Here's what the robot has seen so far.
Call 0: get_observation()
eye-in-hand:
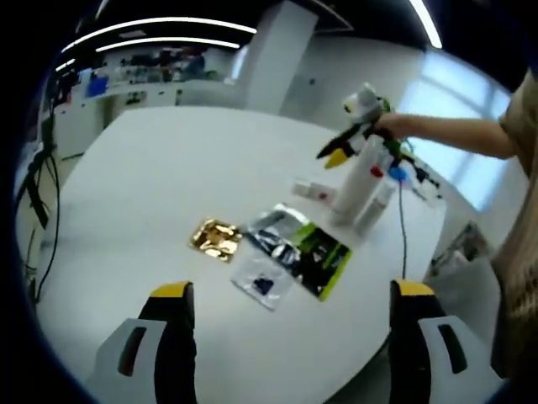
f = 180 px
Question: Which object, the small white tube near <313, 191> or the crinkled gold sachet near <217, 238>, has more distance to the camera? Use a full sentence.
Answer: When the small white tube near <313, 191> and the crinkled gold sachet near <217, 238> are compared by camera distance, the farther is the small white tube.

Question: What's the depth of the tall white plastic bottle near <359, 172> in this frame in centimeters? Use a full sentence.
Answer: The camera is separated from the tall white plastic bottle near <359, 172> by 27.2 centimeters.

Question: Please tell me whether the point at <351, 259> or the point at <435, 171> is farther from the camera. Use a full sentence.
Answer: Of the point at <351, 259> and the point at <435, 171>, the more distant from the viewpoint is the point at <435, 171>.

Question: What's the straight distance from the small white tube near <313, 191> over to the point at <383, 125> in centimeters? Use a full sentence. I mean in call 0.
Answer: As the crow flies, the small white tube near <313, 191> to the point at <383, 125> is 21.2 centimeters.

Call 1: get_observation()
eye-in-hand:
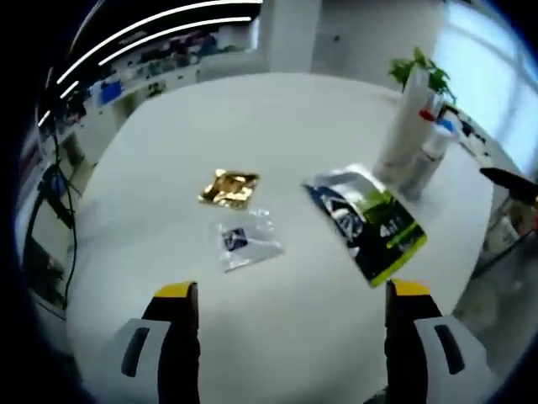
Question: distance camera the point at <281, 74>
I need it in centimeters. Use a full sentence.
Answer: The distance from the camera to the point at <281, 74> is 82.4 centimeters.

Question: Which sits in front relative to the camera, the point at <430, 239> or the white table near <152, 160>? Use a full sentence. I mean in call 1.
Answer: Weighing the point at <430, 239> against the white table near <152, 160> for camera distance, the nearer is the point at <430, 239>.

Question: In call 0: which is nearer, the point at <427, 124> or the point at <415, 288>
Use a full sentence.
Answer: Of the point at <427, 124> and the point at <415, 288>, the lower depth value goes to the point at <415, 288>.

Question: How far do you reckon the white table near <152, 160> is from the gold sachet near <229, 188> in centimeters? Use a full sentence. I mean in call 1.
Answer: A string stretched from the white table near <152, 160> to the gold sachet near <229, 188> would measure 19.1 centimeters.

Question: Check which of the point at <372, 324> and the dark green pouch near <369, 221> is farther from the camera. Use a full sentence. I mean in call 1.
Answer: Measured from the camera, the farther of the point at <372, 324> and the dark green pouch near <369, 221> is the dark green pouch near <369, 221>.

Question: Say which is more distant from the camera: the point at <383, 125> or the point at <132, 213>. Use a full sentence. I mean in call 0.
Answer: In terms of distance to the camera, between the point at <383, 125> and the point at <132, 213> the larger belongs to the point at <383, 125>.

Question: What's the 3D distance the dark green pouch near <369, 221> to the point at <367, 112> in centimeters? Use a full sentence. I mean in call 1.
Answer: From the dark green pouch near <369, 221> to the point at <367, 112> it is 45.8 centimeters.

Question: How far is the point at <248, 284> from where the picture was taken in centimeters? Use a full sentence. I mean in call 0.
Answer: Seen from the camera, the point at <248, 284> lies at a depth of 19.5 centimeters.

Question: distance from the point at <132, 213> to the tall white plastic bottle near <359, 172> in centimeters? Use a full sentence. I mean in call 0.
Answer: Between the point at <132, 213> and the tall white plastic bottle near <359, 172>, the distance is 37.0 centimeters.

